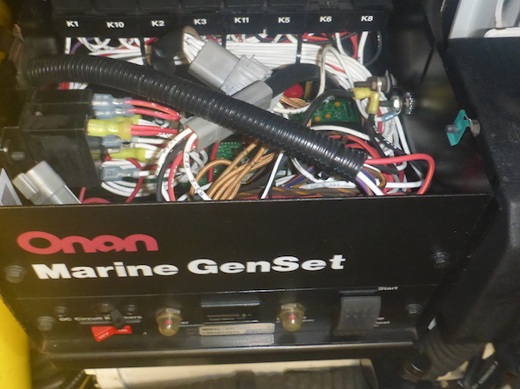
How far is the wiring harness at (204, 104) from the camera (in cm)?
39.1
